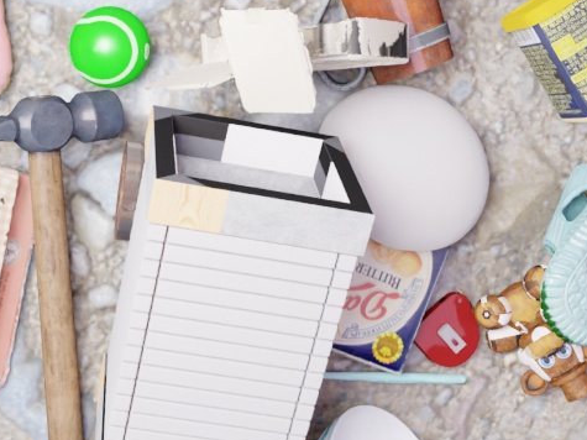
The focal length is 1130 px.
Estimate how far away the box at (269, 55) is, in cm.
84.7
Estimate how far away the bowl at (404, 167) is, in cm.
91.4
